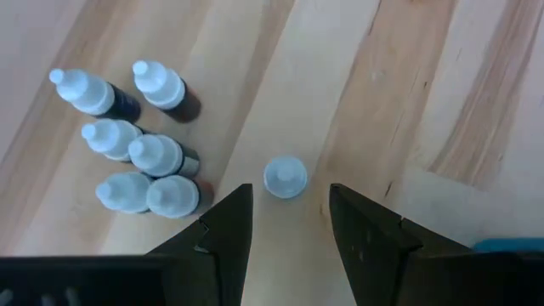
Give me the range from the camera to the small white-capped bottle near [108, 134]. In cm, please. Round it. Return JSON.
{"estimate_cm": 11}
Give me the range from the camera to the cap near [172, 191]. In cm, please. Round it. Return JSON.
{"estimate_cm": 11}
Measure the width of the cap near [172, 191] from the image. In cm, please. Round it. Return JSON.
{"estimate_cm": 2}
